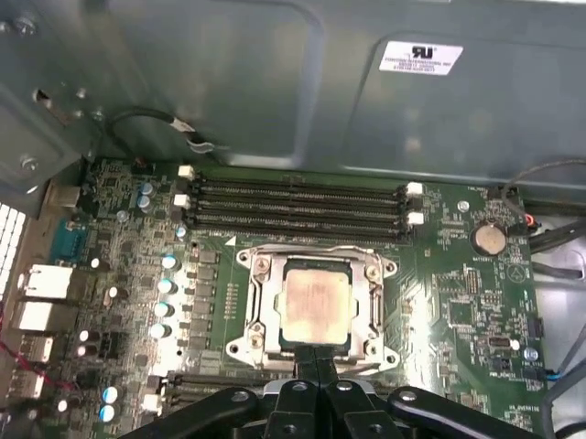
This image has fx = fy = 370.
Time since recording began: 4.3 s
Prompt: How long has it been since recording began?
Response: 4.3 s

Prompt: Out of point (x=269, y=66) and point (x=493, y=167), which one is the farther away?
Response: point (x=493, y=167)

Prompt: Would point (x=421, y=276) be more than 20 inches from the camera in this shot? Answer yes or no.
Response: no

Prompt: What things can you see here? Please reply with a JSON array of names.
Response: ["motherboard", "processor", "memory slots", "coin battery", "capacitors", "cables", "sticker", "metal case", "black gripper"]

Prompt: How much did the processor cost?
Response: Can't tell from the photo.

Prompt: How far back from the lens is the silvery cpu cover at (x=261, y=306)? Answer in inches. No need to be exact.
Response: 9 inches

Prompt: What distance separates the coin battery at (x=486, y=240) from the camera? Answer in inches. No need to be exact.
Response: 9 inches

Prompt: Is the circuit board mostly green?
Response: Yes, the circuit board is mostly green.

